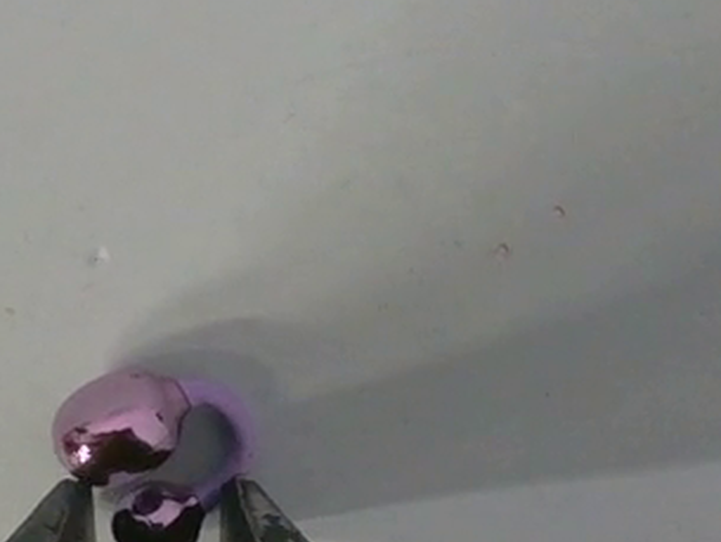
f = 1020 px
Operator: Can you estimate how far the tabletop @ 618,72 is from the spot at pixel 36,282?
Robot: Straight line: 8.0 centimetres.
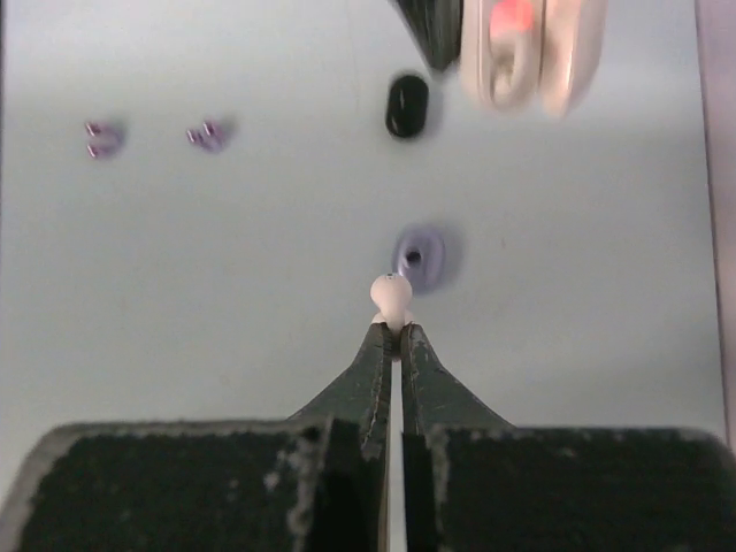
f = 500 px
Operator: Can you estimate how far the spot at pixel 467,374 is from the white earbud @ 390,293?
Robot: Straight line: 35.8 centimetres.
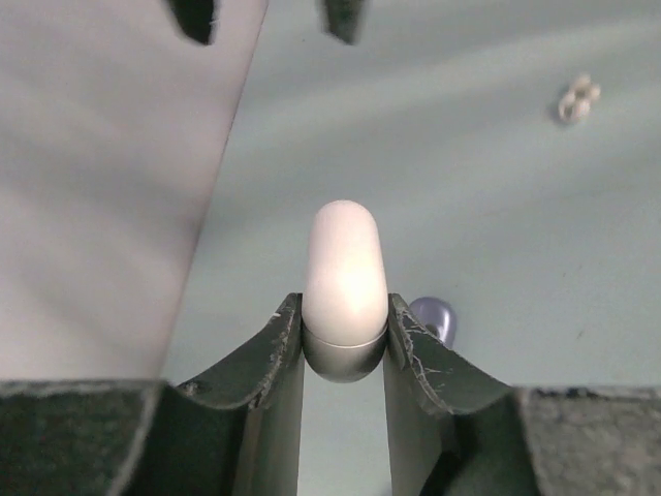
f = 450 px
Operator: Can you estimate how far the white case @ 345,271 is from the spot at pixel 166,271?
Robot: Straight line: 50.4 centimetres.
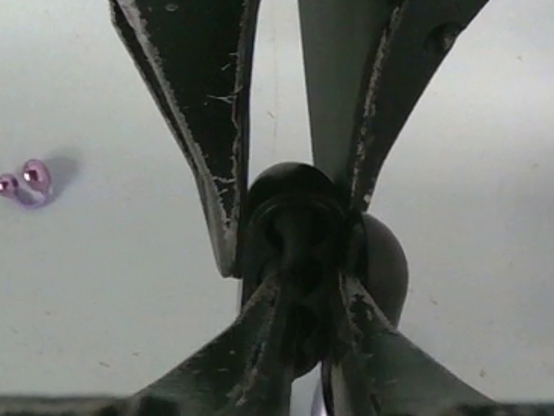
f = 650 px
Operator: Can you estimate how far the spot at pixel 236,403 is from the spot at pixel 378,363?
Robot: Straight line: 2.4 centimetres.
